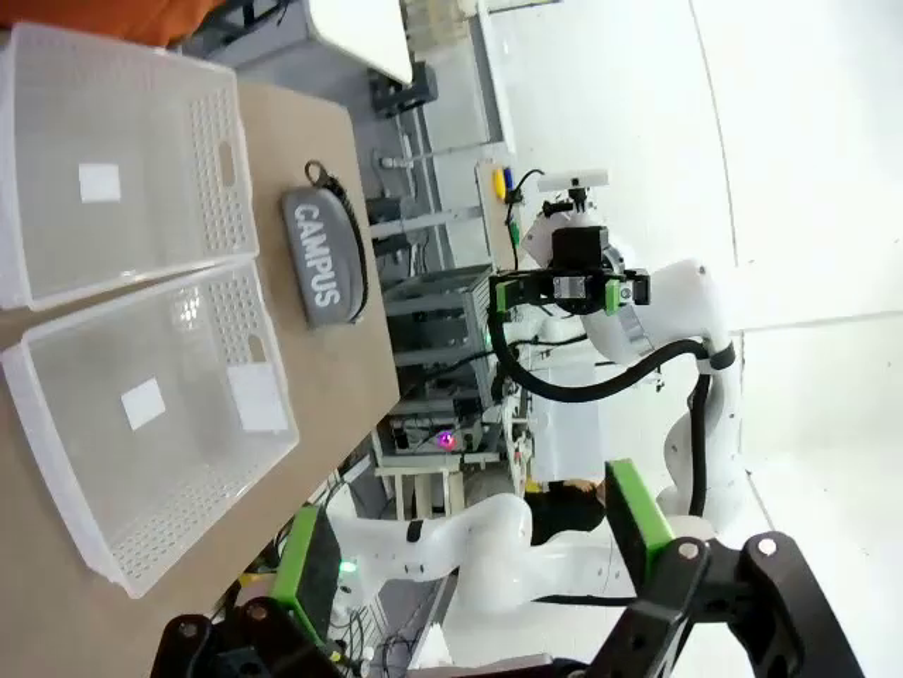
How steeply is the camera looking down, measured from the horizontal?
Approx. 17 degrees.
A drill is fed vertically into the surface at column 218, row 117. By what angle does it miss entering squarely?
Approx. 84 degrees.
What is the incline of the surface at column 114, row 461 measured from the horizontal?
Approx. 1 degree.
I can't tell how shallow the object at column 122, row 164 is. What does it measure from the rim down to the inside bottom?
Approx. 7.1 centimetres.
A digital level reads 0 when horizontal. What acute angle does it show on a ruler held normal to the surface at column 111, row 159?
Approx. 89 degrees.
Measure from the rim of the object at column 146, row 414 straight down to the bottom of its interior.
Approx. 7.3 centimetres.
